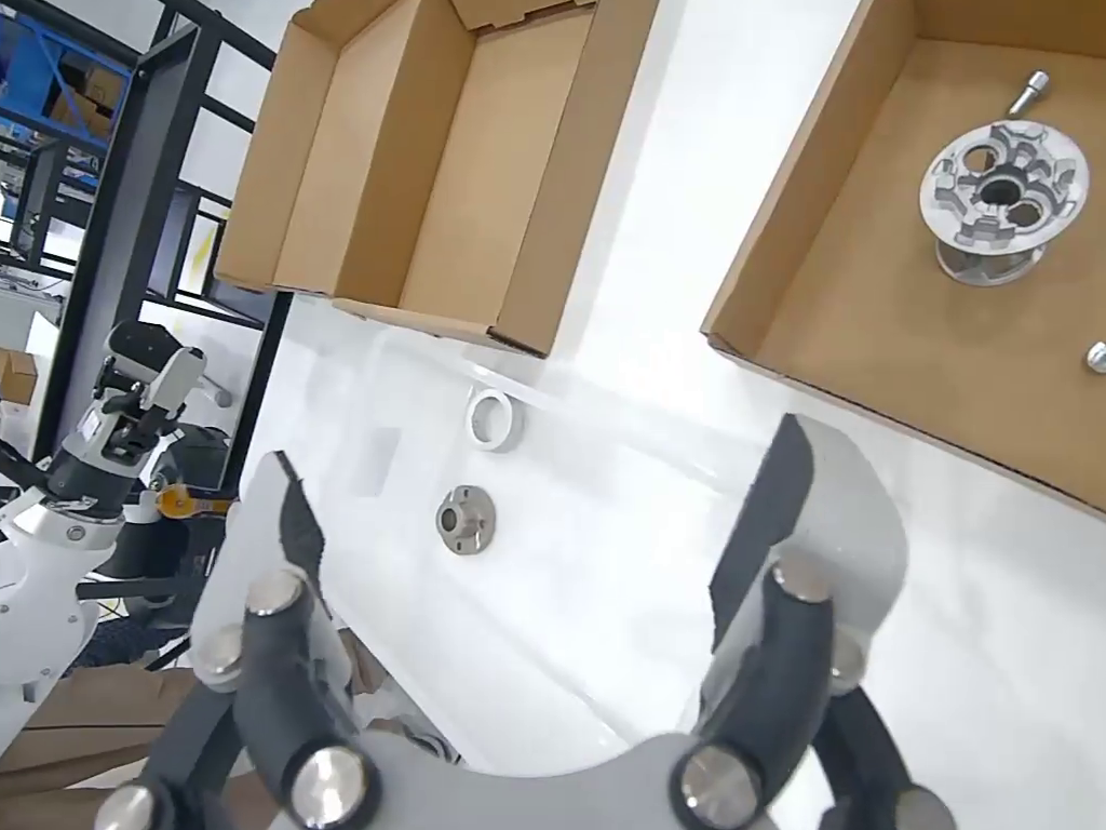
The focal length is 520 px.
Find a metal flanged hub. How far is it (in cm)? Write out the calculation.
Location: (467, 518)
Opposite edges: (466, 485), (466, 556)
Span in pixels = 556 - 485 = 71 px
Physical span ~ 5.5 cm
Depth = focal length * physical span / span in pixels = 520 * 5.5 / 71 = 40.3 cm
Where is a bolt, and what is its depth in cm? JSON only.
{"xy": [1027, 91], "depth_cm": 23.2}
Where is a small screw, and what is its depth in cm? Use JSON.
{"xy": [1103, 358], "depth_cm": 20.8}
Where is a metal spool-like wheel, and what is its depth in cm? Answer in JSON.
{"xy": [1005, 192], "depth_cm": 20.0}
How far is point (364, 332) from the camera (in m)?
0.550
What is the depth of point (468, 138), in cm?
49.3
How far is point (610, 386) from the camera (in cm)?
36.7
